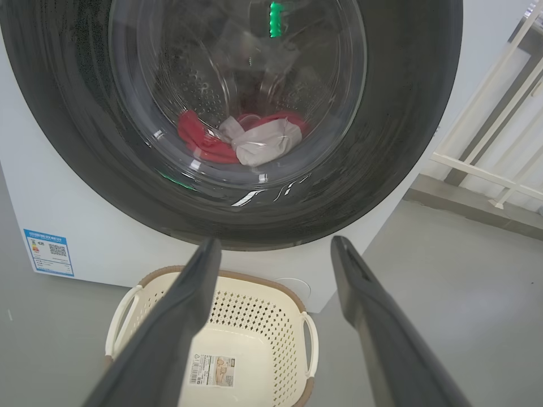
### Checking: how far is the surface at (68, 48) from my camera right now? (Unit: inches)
Approximately 12.6 inches.

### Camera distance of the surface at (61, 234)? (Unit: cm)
Approximately 49.5 centimeters.

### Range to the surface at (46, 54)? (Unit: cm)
Approximately 31.4 centimeters.

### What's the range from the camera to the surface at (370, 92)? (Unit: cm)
Approximately 34.5 centimeters.

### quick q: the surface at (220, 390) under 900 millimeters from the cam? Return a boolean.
True

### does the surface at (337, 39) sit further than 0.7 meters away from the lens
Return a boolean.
False

